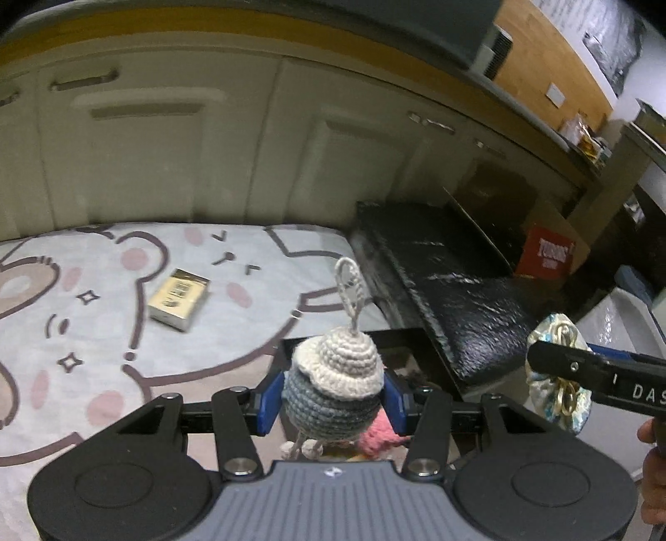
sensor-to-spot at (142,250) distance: 15.1 inches
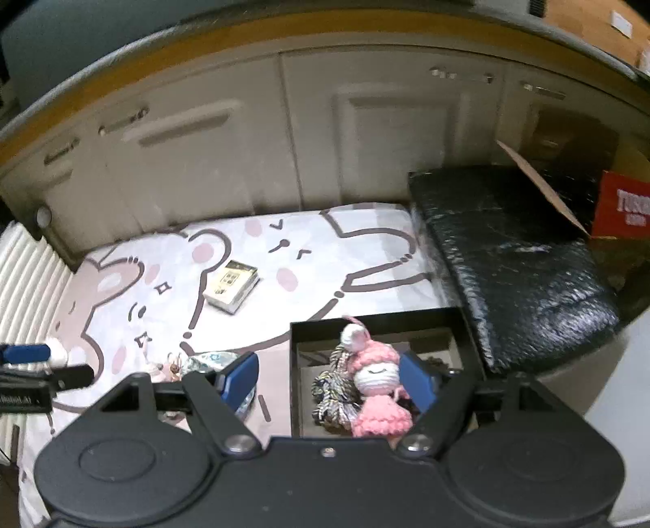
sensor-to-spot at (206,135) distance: 16.1 inches
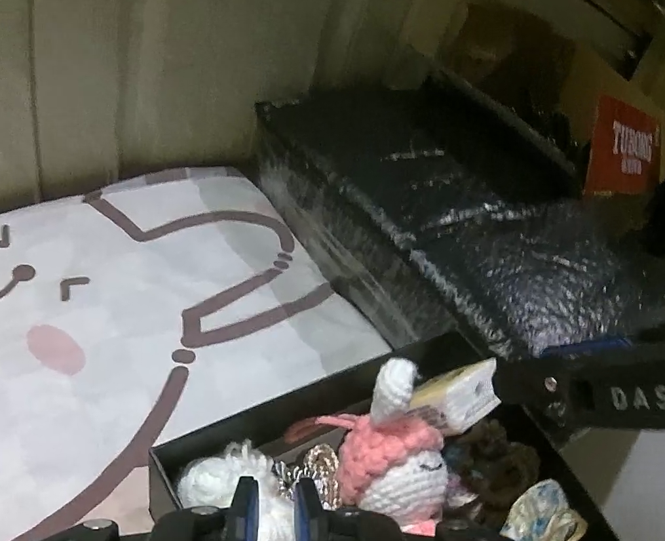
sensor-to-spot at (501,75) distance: 22.0 inches
